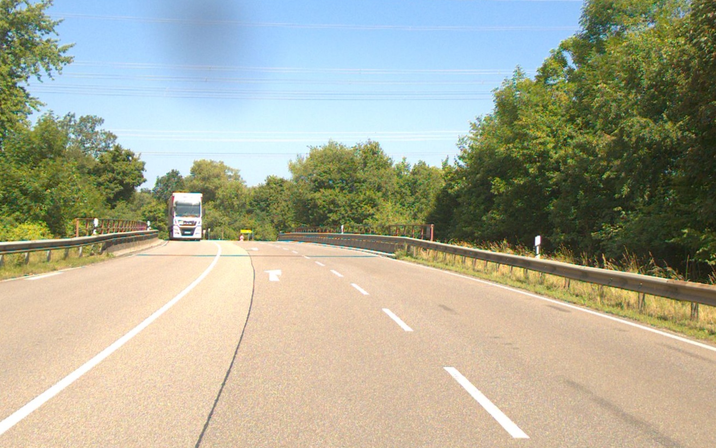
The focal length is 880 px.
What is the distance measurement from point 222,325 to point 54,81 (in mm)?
35199

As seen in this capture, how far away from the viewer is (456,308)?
15.4 metres

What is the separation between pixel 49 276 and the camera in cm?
2206

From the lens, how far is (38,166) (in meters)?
38.0

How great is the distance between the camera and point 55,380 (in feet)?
27.0

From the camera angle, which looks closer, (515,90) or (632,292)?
(632,292)

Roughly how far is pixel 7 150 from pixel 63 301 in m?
27.7

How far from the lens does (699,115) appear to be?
20142 mm

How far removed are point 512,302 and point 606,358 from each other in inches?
255

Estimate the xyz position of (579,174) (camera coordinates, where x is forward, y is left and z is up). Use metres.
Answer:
(29.53, -7.47, 1.58)

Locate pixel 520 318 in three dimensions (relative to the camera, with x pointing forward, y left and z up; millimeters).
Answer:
(13718, -2536, -1406)

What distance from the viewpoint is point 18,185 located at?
3869 centimetres

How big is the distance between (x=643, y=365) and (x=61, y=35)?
132ft

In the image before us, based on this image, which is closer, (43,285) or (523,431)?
(523,431)

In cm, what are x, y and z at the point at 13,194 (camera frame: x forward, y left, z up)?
(3872, 1514, 125)

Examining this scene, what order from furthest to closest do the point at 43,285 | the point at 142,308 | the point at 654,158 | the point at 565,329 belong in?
the point at 654,158 > the point at 43,285 > the point at 142,308 > the point at 565,329

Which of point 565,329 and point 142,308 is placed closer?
point 565,329

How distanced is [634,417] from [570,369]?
222 centimetres

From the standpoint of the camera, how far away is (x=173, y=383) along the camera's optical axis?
26.3 feet

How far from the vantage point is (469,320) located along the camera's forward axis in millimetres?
13511

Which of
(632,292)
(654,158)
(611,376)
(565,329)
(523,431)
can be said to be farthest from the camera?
(654,158)

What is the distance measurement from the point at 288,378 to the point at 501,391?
80.2 inches

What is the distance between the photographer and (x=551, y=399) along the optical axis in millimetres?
7539
